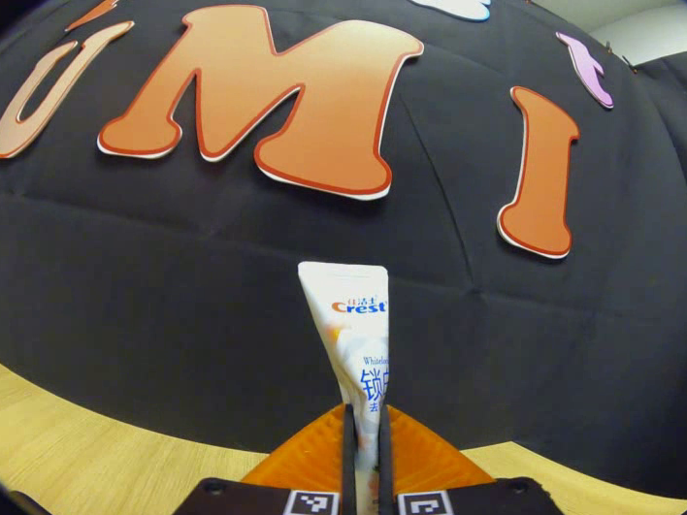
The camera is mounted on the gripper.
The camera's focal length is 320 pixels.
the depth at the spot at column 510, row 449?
Approx. 0.395 meters

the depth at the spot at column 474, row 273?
Approx. 0.378 meters

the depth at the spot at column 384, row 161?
Approx. 0.349 meters

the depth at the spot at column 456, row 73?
Approx. 0.380 meters

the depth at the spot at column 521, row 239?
Approx. 0.392 meters

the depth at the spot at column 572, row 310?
Approx. 0.425 meters

